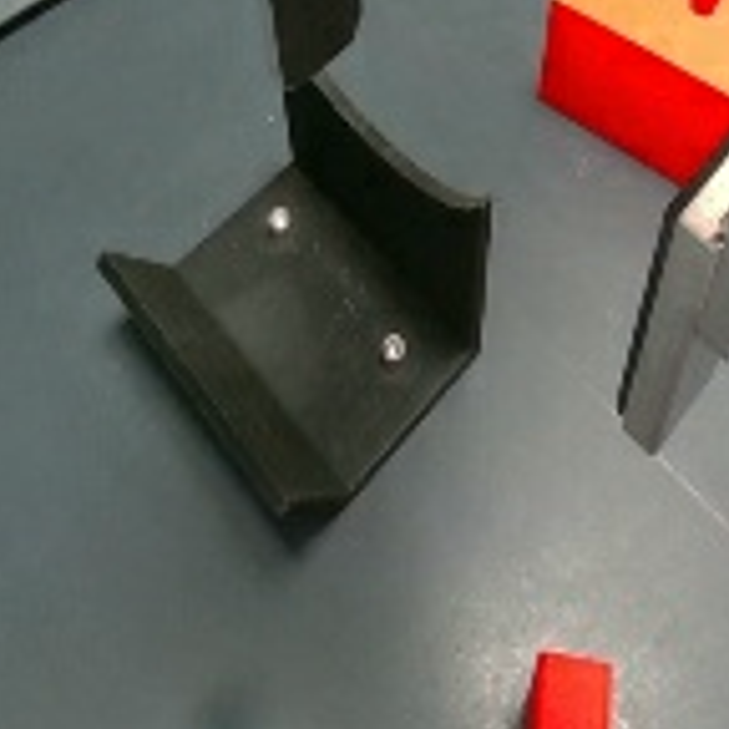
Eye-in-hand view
Quick one: depth of the point located at [316, 331]? (in cm) Answer in JSON. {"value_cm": 34.5}
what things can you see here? there's a black bracket-like holder with two screws, a red box-like object with a tan top, a small red block, and a grey part at the right edge, all on a blue-grey surface.
Ranking point [468, 610] and point [118, 240] by distance from the camera, which comes out farther? Answer in JSON. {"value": "point [118, 240]"}
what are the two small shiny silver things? they look like the heads of screws or bolts.
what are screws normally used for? fastening things together
Depth reading at point [164, 675]? (in cm) Answer in JSON. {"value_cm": 29.4}
Distance from the point located at [316, 331] to point [432, 701]? (in cm) Answer in JSON. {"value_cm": 12.7}
